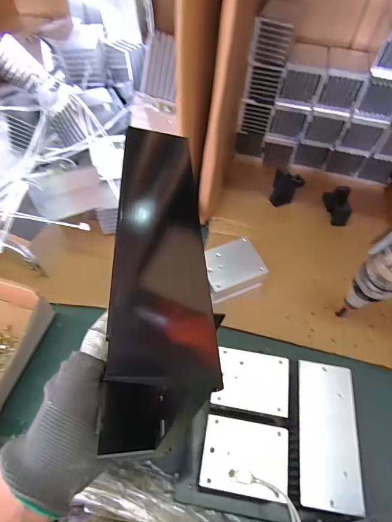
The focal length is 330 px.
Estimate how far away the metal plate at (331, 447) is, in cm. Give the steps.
Opposite edges: (330, 365), (332, 512)
Physical size ≈ 13.1 cm
Apparent size = sqrt((332 - 330)^2 + (512 - 365)^2) = 147 px
Depth = focal length * physical size / apparent size = 330 * 13.1 / 147 = 29.4 cm
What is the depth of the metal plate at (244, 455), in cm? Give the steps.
Opposite edges: (203, 449), (288, 465)
Physical size ≈ 7.4 cm
Apparent size = sqrt((288 - 203)^2 + (465 - 449)^2) = 86 px
Depth = focal length * physical size / apparent size = 330 * 7.4 / 86 = 28.4 cm
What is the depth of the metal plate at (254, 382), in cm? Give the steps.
Opposite edges: (211, 396), (288, 409)
Physical size ≈ 7.6 cm
Apparent size = sqrt((288 - 211)^2 + (409 - 396)^2) = 78 px
Depth = focal length * physical size / apparent size = 330 * 7.6 / 78 = 32.2 cm
